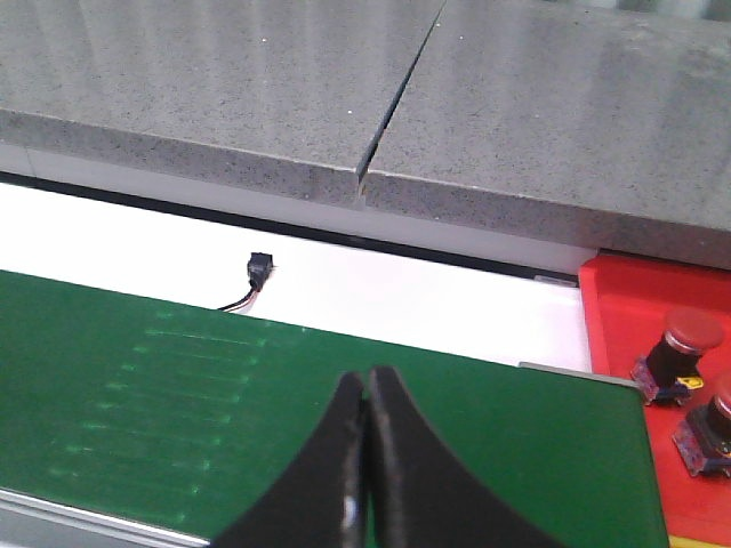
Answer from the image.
gripper pushed 10 centimetres where it points... still short of the green conveyor belt seen at (153, 411)?

yes

Relative to my fingertips, how far to the side is the green conveyor belt seen at (153, 411) in cm?

left by 12.6 centimetres

